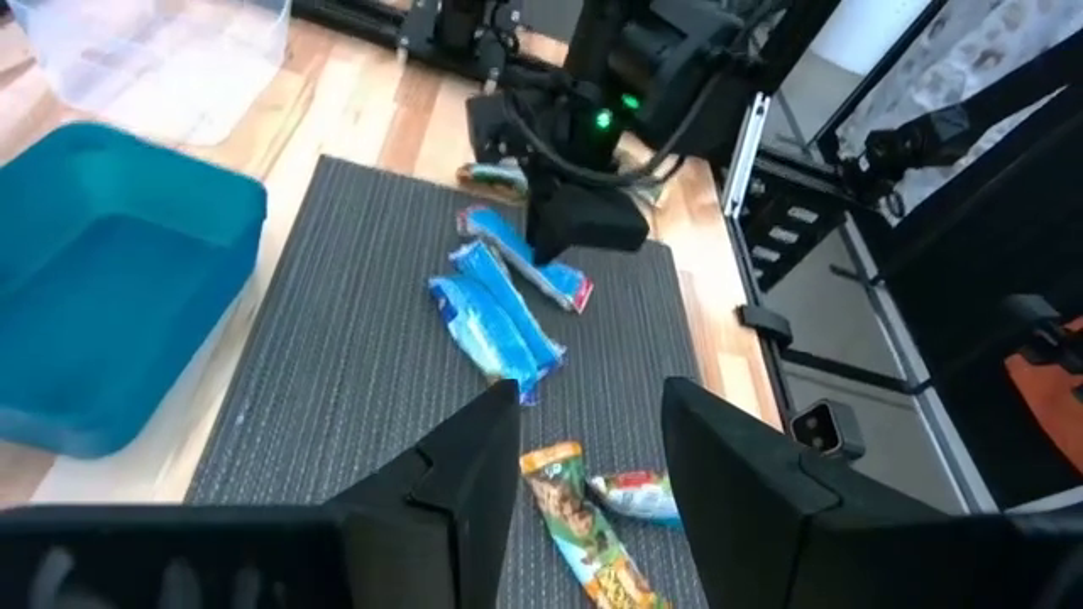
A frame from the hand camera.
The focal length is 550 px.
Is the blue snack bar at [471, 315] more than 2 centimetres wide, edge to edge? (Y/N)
Y

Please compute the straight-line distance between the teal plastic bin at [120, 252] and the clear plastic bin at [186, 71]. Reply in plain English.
I'd say 21.8 centimetres.

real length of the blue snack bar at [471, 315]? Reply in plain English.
Looks like 11.7 centimetres.

